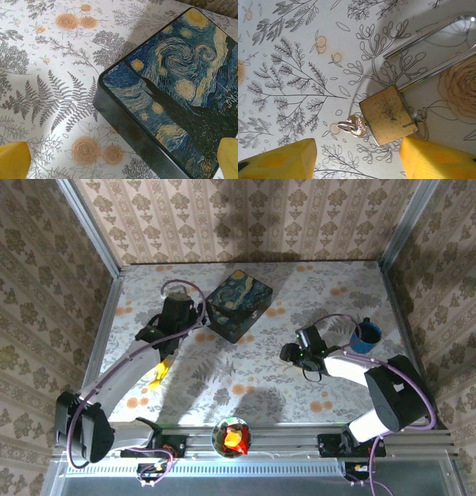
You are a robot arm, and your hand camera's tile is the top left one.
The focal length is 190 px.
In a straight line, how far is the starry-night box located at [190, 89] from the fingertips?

Around 19.2 centimeters to the starry-night box located at [190, 89].

